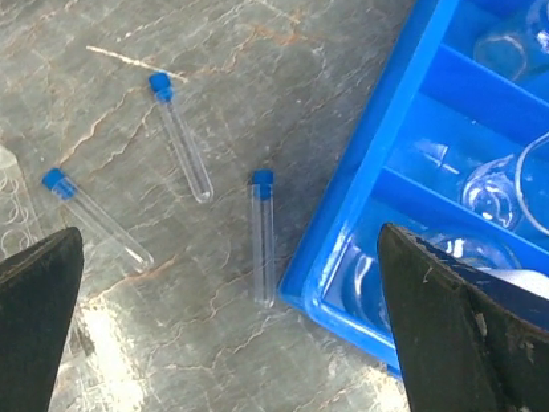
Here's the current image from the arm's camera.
Pixel (460, 395) closer than 7.3 cm to the lens? Format: JSON
Answer: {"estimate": false}
Depth estimate for pixel (289, 277), please. Answer in centimetres. Format: JSON
Answer: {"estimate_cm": 31.4}
Please verify whether the lens is less than 77 cm from pixel (291, 174). Format: JSON
Answer: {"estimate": true}
I'd like the distance from the camera to pixel (440, 327). Answer in centimetres. Format: JSON
Answer: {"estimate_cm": 10.9}
Pixel (385, 235) — depth (centimetres)? Format: JSON
Answer: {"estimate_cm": 14.8}
So how far away from us is pixel (288, 387) in this picture (centimetres)? Format: JSON
Answer: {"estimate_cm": 32.3}
I want to know how far pixel (158, 3) is from the camera. Answer in centimetres. Format: JSON
Answer: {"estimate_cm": 33.9}
